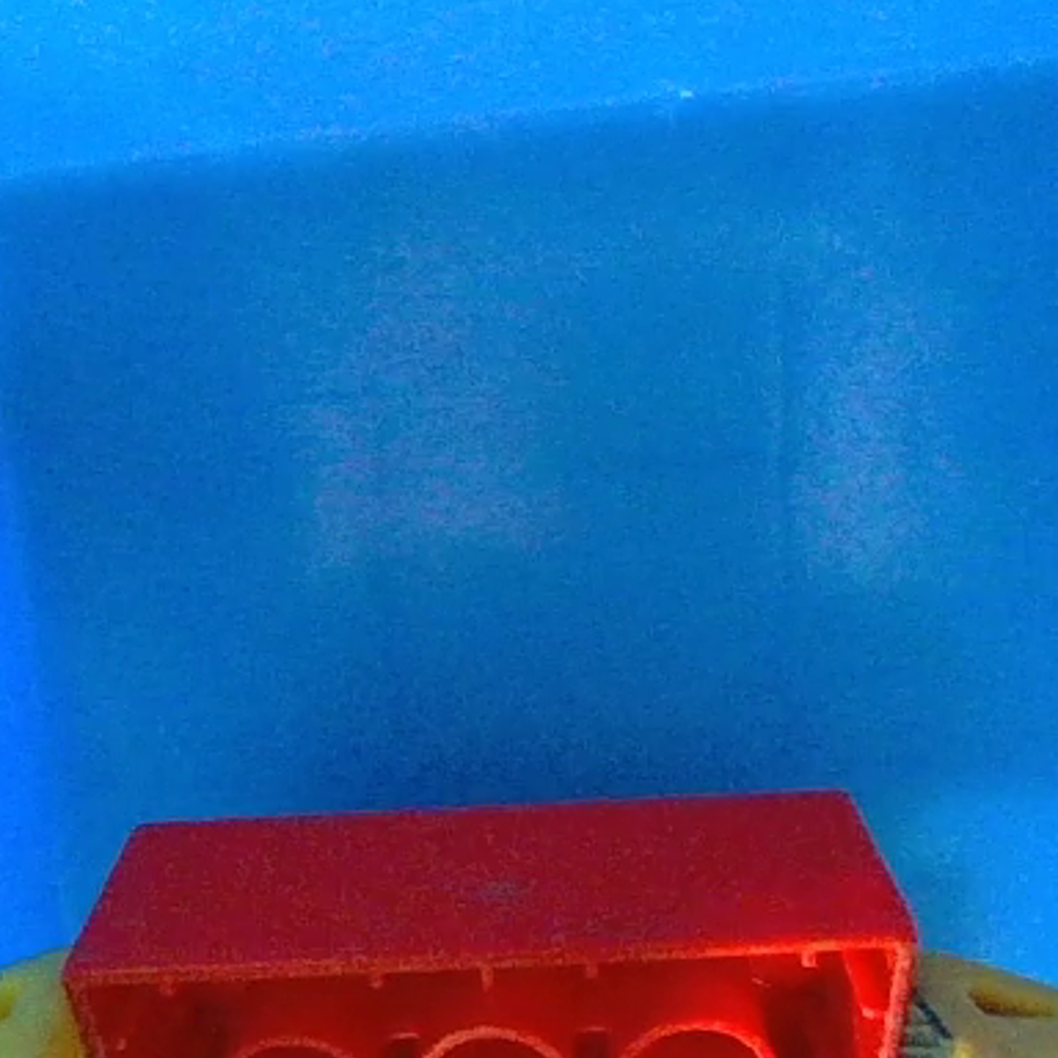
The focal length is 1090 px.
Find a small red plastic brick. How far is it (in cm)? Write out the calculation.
Location: (563, 1020)
Endpoints: (91, 1052), (895, 1026)
Size in the image = sqrt((895 - 91)**2 + (1052 - 1026)**2) = 804 px
Real size ~ 6.0 cm
Distance = focal length * real size / size in the image = 1090 * 6.0 / 804 = 8.1 cm
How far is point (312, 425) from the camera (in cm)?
11.4
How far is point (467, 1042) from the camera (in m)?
0.085
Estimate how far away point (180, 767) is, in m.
0.125
